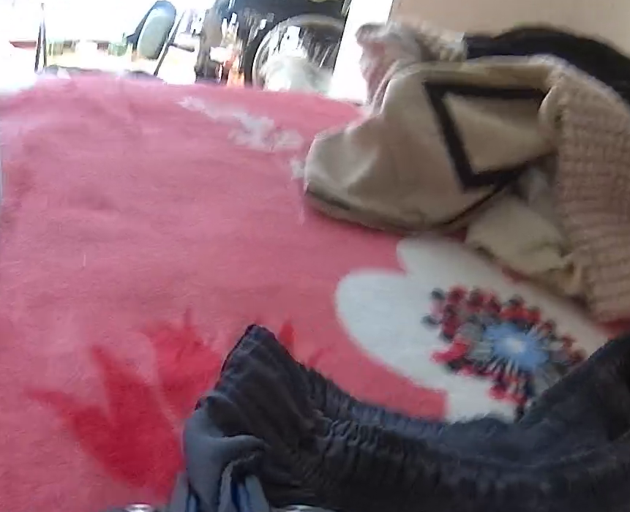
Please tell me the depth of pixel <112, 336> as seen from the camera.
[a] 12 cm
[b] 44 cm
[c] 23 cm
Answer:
c
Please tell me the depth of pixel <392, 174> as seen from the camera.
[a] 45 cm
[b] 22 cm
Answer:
a
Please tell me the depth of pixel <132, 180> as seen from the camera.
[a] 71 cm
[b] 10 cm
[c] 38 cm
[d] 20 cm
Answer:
c
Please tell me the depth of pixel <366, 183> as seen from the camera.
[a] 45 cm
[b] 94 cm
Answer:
a
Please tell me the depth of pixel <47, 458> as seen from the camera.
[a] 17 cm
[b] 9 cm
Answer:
a
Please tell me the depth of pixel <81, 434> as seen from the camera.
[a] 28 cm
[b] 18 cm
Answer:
b
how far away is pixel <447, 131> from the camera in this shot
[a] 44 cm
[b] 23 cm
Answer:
a
